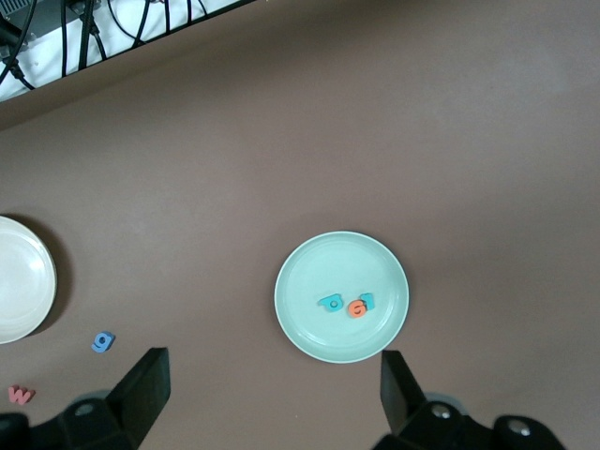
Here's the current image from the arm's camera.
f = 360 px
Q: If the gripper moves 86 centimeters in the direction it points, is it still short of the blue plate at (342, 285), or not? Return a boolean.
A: false
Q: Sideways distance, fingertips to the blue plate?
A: right 7.6 centimeters
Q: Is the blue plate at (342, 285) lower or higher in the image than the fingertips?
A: higher
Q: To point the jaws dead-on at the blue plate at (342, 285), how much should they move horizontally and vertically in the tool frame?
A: right 7.6 centimeters, down 7.6 centimeters
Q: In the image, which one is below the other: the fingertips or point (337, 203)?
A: the fingertips
